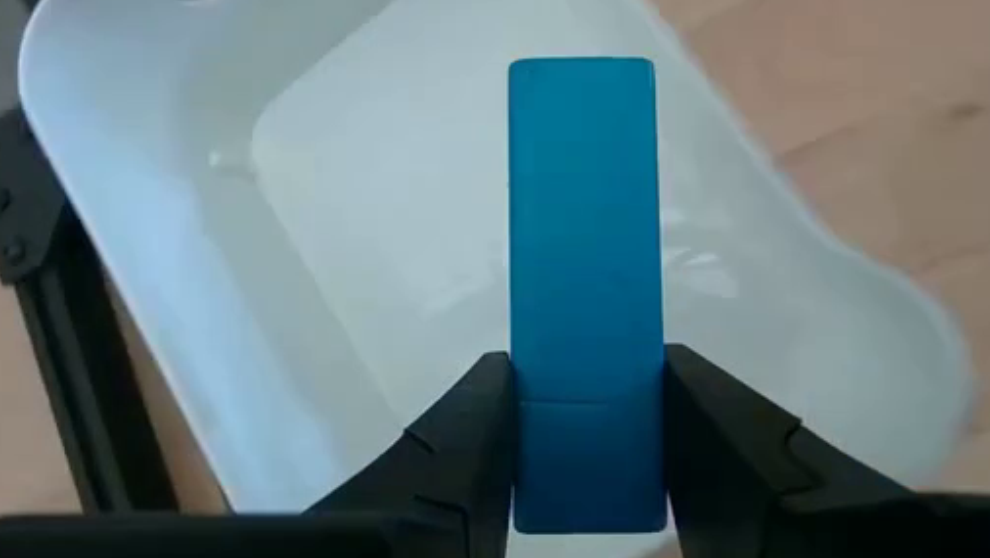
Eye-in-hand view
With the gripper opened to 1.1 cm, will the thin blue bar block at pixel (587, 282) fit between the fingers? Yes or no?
no

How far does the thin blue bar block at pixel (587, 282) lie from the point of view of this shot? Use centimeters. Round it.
Roughly 10 cm.

